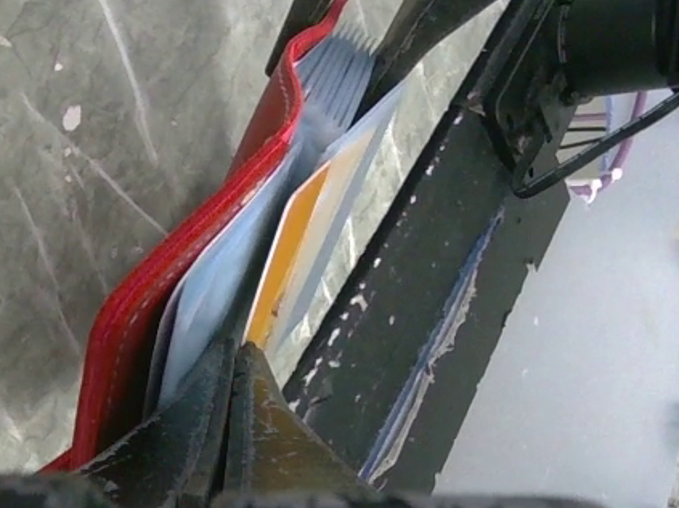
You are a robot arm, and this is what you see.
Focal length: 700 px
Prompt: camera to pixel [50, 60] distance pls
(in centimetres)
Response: Approximately 19.9 cm.

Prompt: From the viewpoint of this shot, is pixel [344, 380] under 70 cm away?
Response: Yes.

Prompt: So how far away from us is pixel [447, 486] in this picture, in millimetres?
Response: Approximately 368 mm.

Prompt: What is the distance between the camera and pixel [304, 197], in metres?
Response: Approximately 0.141 m.

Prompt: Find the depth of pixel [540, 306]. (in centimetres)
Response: Approximately 44.9 cm.

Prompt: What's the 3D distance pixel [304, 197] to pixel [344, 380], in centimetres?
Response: Approximately 17.9 cm.

